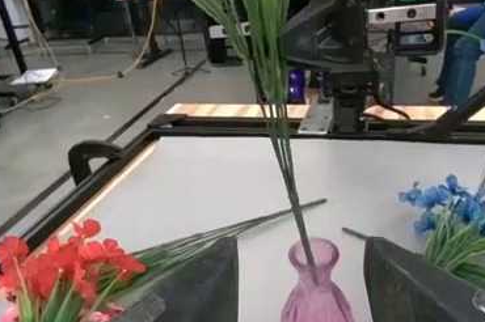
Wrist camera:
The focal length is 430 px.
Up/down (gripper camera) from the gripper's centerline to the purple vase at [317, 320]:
Down
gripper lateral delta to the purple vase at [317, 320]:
Right by 0.03 meters
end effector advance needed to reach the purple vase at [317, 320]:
0.18 meters
